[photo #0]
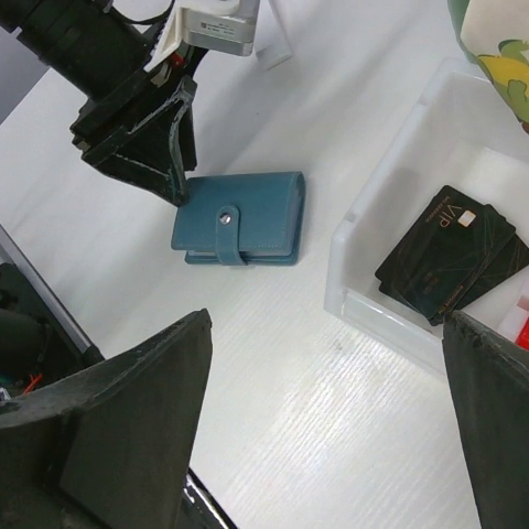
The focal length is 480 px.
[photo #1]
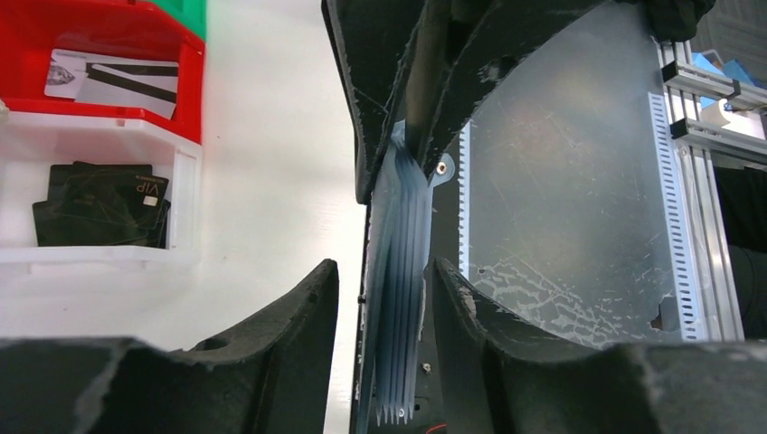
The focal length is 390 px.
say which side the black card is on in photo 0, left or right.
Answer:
right
